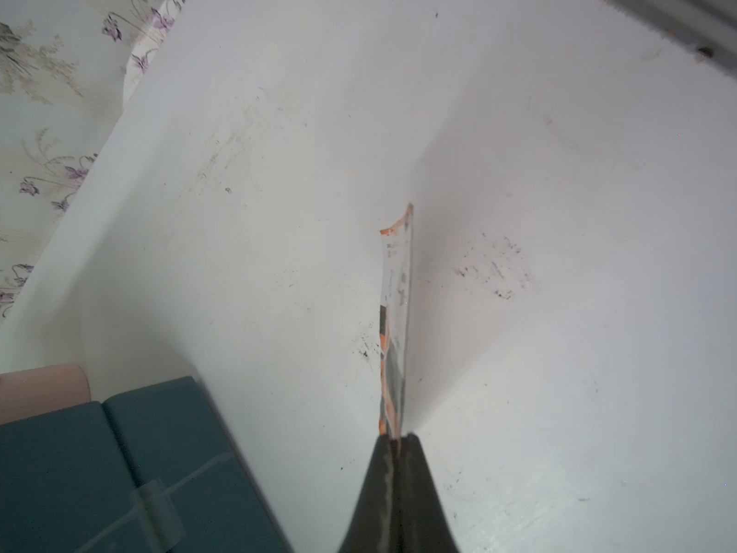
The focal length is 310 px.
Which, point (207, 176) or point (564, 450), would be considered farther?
point (207, 176)

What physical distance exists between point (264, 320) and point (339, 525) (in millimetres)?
168

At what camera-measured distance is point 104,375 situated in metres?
0.39

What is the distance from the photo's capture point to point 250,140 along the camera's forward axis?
12.12 inches

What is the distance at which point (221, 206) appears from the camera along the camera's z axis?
319mm

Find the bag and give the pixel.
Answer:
(395, 306)

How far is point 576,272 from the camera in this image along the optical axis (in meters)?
0.19

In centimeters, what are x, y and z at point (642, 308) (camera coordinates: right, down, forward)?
(16.1, 1.7, 17.1)

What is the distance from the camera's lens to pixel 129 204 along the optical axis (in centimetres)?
38.6

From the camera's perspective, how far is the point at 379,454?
0.08m

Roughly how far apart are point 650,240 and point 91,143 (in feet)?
2.04

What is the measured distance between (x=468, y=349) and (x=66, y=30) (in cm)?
55.4

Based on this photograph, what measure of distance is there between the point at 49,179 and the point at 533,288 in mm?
624

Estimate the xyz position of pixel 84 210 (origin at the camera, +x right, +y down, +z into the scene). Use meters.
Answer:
(-0.368, -0.080, 0.429)

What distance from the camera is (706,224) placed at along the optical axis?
0.528 ft

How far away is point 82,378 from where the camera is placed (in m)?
0.40

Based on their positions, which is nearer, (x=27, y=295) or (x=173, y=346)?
(x=173, y=346)

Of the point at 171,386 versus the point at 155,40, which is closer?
the point at 171,386
